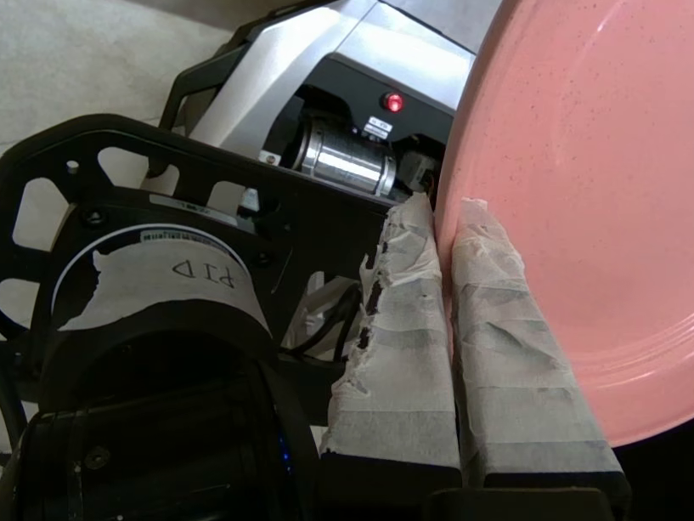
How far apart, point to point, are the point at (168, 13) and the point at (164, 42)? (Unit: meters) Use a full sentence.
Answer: The Euclidean distance from the point at (168, 13) to the point at (164, 42) measures 0.047 m.
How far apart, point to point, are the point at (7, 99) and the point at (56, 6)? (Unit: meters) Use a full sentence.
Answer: The Euclidean distance from the point at (7, 99) to the point at (56, 6) measures 0.167 m.
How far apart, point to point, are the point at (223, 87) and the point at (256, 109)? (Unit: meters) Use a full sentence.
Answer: The Euclidean distance from the point at (223, 87) to the point at (256, 109) measures 0.051 m.
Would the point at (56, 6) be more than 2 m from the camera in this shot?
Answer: nope
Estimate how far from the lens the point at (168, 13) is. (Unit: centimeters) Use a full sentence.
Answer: The point at (168, 13) has a depth from the camera of 90.5 cm.
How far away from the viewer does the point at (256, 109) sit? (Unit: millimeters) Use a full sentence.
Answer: In this image, the depth of the point at (256, 109) is roughly 778 mm.
